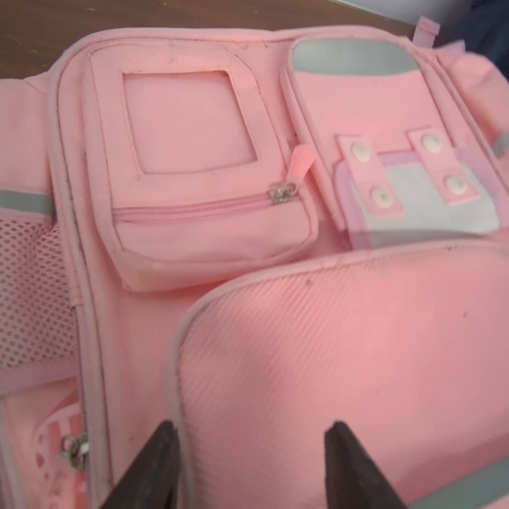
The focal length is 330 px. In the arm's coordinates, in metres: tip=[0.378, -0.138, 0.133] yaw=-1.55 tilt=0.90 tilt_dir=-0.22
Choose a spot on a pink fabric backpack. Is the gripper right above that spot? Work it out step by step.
Pink fabric backpack: at (259, 235)
Where the gripper would land: (227, 400)
Error right in the picture ≈ 0.020 m
Error up in the picture ≈ 0.070 m
Picture right, in the arm's axes = (cos(yaw), sin(yaw)) = (cos(-1.55), sin(-1.55)) = (0.021, -1.000)
Picture up, in the arm's axes = (-sin(yaw), cos(yaw)) = (1.000, 0.021)
Move = error right * picture right + error up * picture up = 0.020 * (0.021, -1.000) + 0.070 * (1.000, 0.021) = (0.070, -0.019) m
Goal = tip + move = (0.378, -0.138) + (0.070, -0.019) = (0.448, -0.157) m
Distance to move = sqrt(0.070^2 + (-0.019)^2) = 0.073 m
Lined up (within 0.02 m)? 0.073 >= 0.02, so no
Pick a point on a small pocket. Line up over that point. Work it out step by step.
Small pocket: at (198, 221)
Where the gripper would land: (227, 400)
Error right in the picture ≈ -0.011 m
Error up in the picture ≈ 0.074 m
Picture right, in the arm's axes = (cos(yaw), sin(yaw)) = (cos(-1.55), sin(-1.55)) = (0.021, -1.000)
Picture up, in the arm's axes = (-sin(yaw), cos(yaw)) = (1.000, 0.021)
Move = error right * picture right + error up * picture up = -0.011 * (0.021, -1.000) + 0.074 * (1.000, 0.021) = (0.074, 0.013) m
Goal = tip + move = (0.378, -0.138) + (0.074, 0.013) = (0.452, -0.125) m
Distance to move = sqrt(0.074^2 + 0.013^2) = 0.075 m
Lined up to begin with (within 0.02 m)? 0.075 >= 0.02, so no
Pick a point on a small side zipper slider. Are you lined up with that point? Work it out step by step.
Small side zipper slider: at (282, 195)
Where the gripper would land: (227, 400)
Error right in the picture ≈ 0.035 m
Error up in the picture ≈ 0.093 m
Picture right, in the arm's axes = (cos(yaw), sin(yaw)) = (cos(-1.55), sin(-1.55)) = (0.021, -1.000)
Picture up, in the arm's axes = (-sin(yaw), cos(yaw)) = (1.000, 0.021)
Move = error right * picture right + error up * picture up = 0.035 * (0.021, -1.000) + 0.093 * (1.000, 0.021) = (0.094, -0.033) m
Goal = tip + move = (0.378, -0.138) + (0.094, -0.033) = (0.472, -0.171) m
Distance to move = sqrt(0.094^2 + (-0.033)^2) = 0.100 m
Lined up (within 0.02 m)? 0.100 >= 0.02, so no
